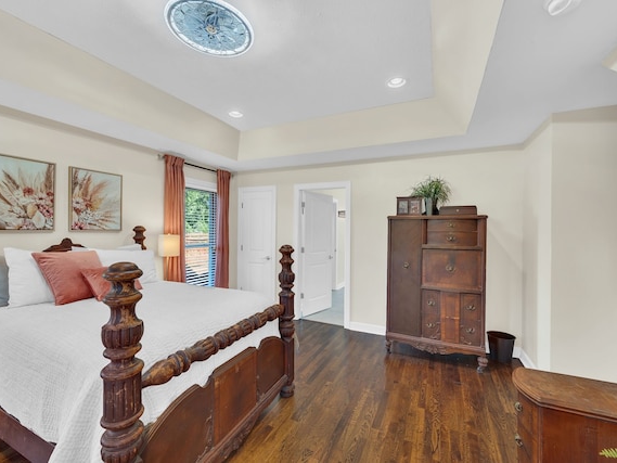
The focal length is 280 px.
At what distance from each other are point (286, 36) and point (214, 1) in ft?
1.70

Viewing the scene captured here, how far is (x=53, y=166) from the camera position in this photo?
2.65m

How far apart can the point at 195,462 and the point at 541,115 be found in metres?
3.36

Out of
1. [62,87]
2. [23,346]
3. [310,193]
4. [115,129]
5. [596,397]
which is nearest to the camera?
[596,397]

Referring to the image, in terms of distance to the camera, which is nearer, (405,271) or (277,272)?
(405,271)

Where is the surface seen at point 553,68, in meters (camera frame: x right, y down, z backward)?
(1.44, -0.96, -1.66)

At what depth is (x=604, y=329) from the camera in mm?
2149

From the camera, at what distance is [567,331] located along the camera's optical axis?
2.24m

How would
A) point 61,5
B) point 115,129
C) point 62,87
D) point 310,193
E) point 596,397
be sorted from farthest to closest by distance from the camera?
point 310,193 > point 115,129 > point 62,87 > point 61,5 > point 596,397

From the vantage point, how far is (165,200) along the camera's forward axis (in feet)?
11.9

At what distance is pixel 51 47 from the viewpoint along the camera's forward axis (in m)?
2.02

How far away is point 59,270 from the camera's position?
2.08 metres

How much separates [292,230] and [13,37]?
322 centimetres

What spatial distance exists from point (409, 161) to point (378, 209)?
2.36 ft

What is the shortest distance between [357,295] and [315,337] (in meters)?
0.80

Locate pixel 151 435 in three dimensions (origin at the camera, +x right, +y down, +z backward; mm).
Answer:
(-627, 814, -1119)

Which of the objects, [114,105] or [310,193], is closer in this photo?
[114,105]

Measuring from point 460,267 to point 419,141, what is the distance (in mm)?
1388

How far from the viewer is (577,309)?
2216 mm

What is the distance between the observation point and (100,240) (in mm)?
3031

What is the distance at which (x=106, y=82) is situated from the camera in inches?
93.5

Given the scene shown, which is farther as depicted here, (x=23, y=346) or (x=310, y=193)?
(x=310, y=193)

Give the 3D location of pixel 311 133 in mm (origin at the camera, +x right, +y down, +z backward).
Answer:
(42, -1200, -3457)
